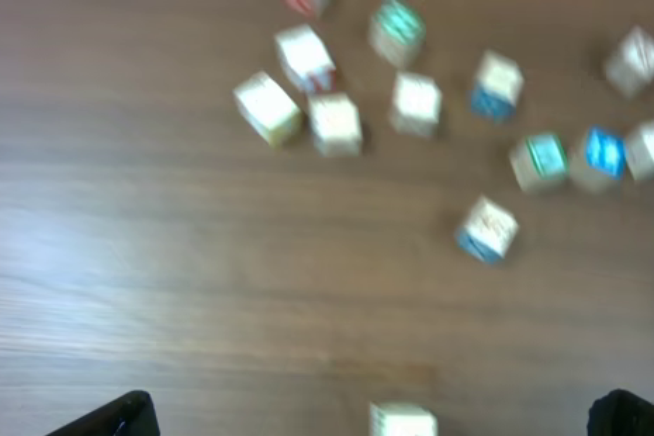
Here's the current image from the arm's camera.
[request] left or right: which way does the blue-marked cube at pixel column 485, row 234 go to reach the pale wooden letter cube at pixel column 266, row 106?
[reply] Left.
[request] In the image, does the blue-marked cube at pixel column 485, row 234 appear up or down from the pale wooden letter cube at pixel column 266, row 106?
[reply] Down.
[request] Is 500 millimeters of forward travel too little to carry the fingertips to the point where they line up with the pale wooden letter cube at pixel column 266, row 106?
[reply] No.
